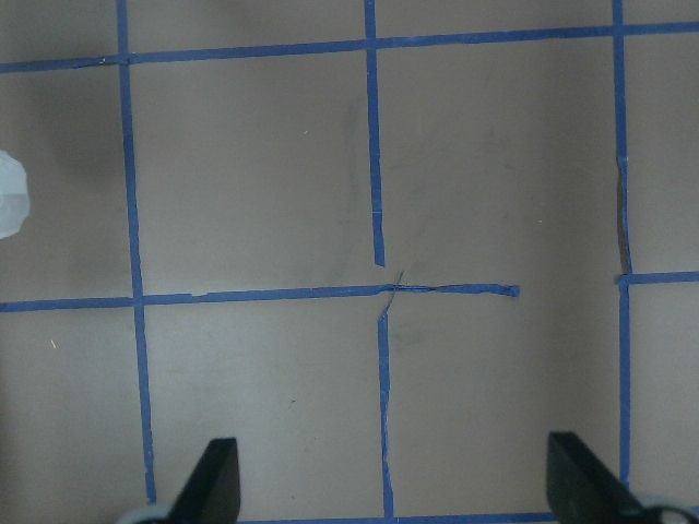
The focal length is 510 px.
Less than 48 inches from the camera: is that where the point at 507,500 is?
Yes
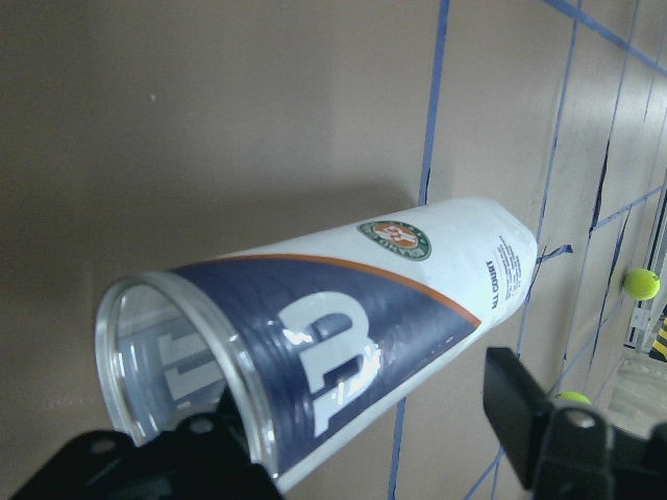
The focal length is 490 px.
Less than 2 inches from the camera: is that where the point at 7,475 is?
No
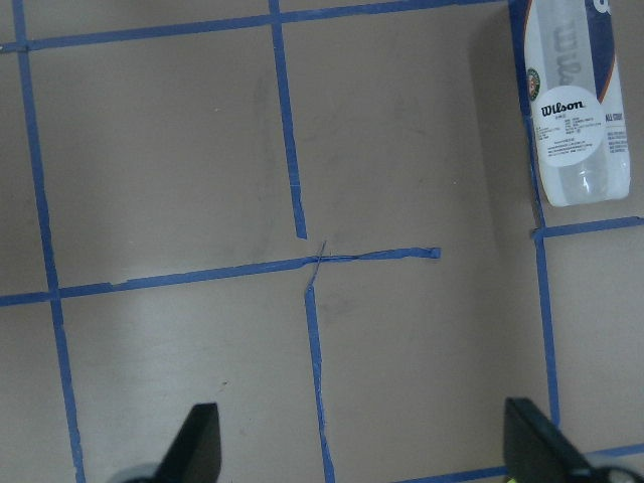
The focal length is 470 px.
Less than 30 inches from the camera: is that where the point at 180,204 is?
Yes
